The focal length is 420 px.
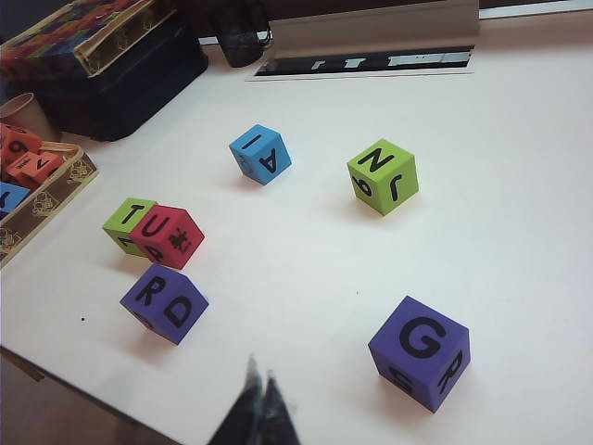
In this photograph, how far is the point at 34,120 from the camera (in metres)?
0.782

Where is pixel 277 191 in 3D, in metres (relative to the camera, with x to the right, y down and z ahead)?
(-0.031, -0.038, 0.536)

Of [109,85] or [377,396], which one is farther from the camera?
[109,85]

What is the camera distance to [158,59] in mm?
774

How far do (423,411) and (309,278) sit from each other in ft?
0.537

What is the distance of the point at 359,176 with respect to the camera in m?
0.444

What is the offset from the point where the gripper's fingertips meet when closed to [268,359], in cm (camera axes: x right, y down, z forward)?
(-2.1, 8.7, 28.4)

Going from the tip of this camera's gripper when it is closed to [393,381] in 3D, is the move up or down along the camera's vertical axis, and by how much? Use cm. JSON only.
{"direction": "down", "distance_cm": 8.7}

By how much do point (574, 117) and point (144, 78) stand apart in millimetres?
666

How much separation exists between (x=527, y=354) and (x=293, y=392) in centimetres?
18.5

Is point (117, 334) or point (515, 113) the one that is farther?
point (515, 113)

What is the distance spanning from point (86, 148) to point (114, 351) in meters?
0.482

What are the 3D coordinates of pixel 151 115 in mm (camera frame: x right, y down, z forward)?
(-280, -196, 787)

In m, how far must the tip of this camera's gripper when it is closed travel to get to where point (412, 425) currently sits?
0.258

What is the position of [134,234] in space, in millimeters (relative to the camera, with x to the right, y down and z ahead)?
(-189, 15, 478)

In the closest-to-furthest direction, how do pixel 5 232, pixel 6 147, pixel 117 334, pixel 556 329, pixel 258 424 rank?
pixel 258 424 < pixel 556 329 < pixel 117 334 < pixel 5 232 < pixel 6 147

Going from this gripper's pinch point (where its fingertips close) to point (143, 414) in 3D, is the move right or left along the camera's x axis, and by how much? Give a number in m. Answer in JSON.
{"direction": "left", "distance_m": 0.133}

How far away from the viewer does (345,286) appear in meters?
0.409

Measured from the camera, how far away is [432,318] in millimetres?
306

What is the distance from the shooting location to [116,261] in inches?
21.11

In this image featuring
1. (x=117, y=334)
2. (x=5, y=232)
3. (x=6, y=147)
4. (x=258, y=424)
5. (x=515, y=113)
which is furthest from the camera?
(x=6, y=147)

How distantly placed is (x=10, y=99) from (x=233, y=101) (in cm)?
47.6

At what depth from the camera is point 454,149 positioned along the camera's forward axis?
49.2 centimetres

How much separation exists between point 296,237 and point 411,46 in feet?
1.346

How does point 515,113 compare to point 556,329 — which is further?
point 515,113

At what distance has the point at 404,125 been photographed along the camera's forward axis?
550 mm

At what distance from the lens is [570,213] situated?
38.9cm
